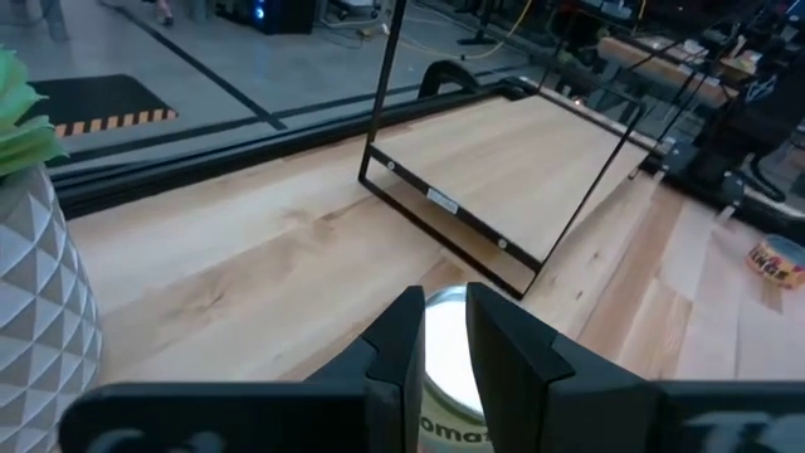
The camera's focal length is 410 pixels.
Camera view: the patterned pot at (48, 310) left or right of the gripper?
My answer: left.
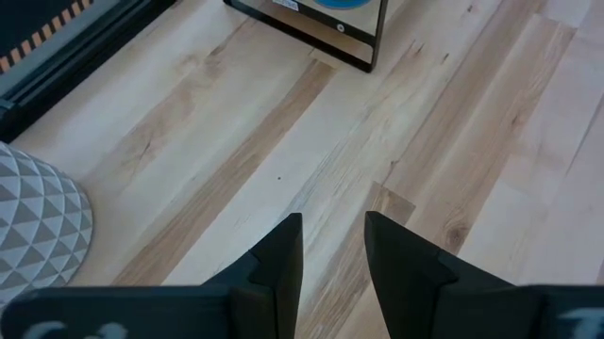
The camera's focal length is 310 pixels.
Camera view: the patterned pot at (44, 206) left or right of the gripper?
My answer: left.
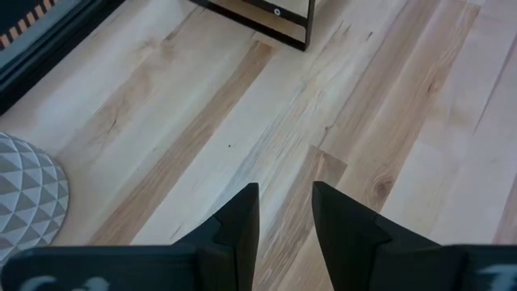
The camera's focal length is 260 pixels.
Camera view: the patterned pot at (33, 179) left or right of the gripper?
My answer: left.
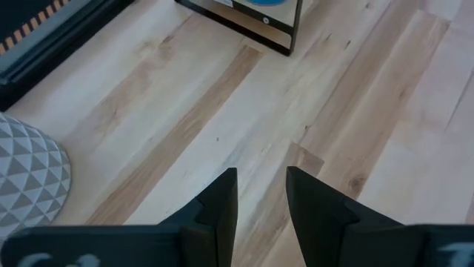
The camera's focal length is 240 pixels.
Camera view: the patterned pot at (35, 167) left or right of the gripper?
My answer: left.
